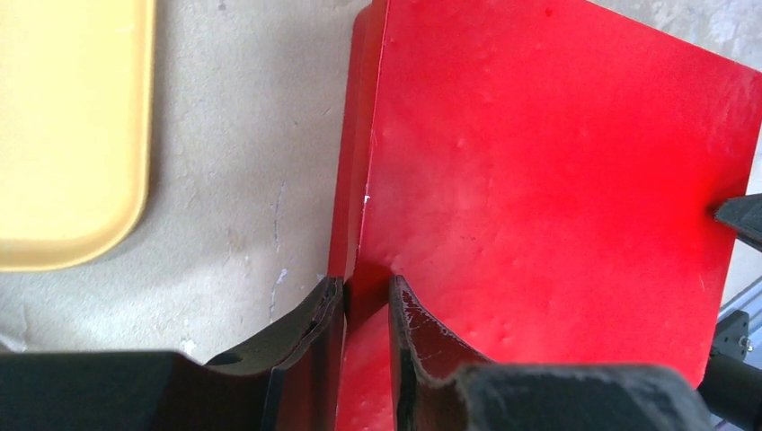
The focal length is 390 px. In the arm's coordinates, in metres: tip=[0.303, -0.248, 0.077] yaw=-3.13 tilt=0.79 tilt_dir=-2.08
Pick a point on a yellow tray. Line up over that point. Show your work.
Yellow tray: pixel (75, 42)
Going straight down, the gripper lands at: (366, 284)
Gap right in the picture ≈ -0.093 m
Gap up in the picture ≈ 0.089 m
Picture right, in the arm's axes = (cos(yaw), sin(yaw)) = (cos(-3.13), sin(-3.13)) = (-1.000, -0.012)
Picture up, in the arm's axes = (-sin(yaw), cos(yaw)) = (0.012, -1.000)
Move = gap right × picture right + gap up × picture up = -0.093 × (-1.000, -0.012) + 0.089 × (0.012, -1.000) = (0.094, -0.088) m
New position = tip + move = (0.303, -0.248) + (0.094, -0.088) = (0.397, -0.336) m
Length of the move = √(0.094² + (-0.088)²) = 0.129 m
Lined up already (within 0.02 m)? 0.129 ≥ 0.02, so no
